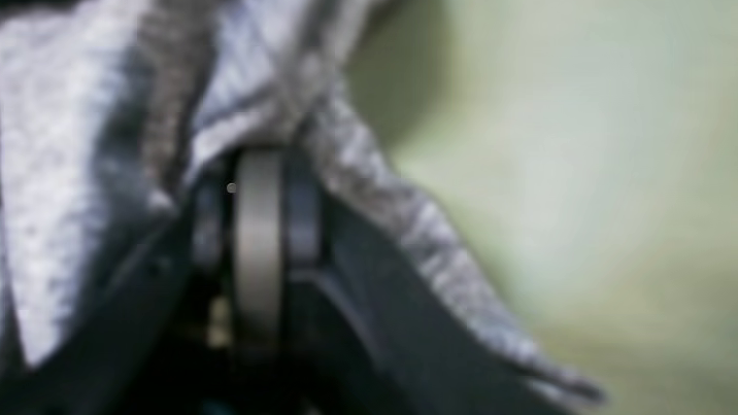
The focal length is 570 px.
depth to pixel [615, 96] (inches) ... 5.2
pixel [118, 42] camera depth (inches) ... 3.8
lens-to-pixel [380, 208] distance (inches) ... 4.8
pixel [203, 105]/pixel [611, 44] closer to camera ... pixel [203, 105]
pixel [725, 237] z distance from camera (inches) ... 5.1
